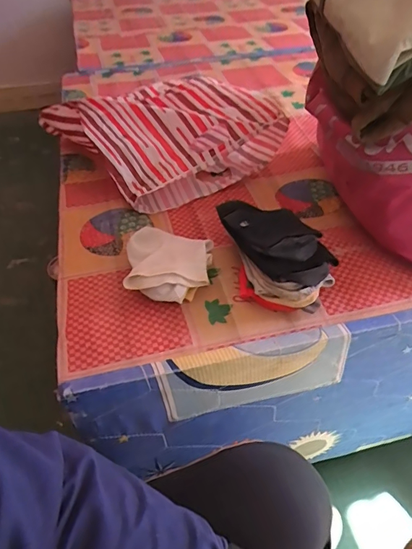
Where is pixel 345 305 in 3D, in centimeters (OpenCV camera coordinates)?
(17.9, 4.0, 54.3)

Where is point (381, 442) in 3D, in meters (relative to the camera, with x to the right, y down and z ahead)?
(0.328, 0.315, 0.795)

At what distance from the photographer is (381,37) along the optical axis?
15.73 inches

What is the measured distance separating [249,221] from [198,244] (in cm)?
7.6

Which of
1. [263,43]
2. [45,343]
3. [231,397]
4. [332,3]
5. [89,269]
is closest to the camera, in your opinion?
[332,3]

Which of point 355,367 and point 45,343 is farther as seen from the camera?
point 45,343

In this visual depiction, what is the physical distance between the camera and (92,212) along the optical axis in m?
0.679

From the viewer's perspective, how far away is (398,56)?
1.313 ft

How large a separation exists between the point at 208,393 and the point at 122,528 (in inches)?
9.25

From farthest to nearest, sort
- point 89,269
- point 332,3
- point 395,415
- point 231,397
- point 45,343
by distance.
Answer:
point 45,343
point 395,415
point 89,269
point 231,397
point 332,3

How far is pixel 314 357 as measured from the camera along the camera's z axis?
1.677 feet

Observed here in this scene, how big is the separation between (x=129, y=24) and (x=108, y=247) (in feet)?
2.913

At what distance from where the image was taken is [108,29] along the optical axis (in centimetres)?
116.9

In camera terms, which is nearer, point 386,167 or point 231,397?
point 386,167

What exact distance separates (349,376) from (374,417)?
0.176m

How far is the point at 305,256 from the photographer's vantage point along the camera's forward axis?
0.498m

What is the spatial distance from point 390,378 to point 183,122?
0.512 meters

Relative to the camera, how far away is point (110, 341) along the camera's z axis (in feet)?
1.676

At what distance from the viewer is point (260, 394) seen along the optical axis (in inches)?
21.65

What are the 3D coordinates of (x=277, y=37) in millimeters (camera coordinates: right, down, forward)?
(207, -692, 1238)

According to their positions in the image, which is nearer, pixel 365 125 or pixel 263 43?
pixel 365 125

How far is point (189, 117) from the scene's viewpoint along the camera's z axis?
2.268 ft

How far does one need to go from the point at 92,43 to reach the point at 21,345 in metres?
0.889
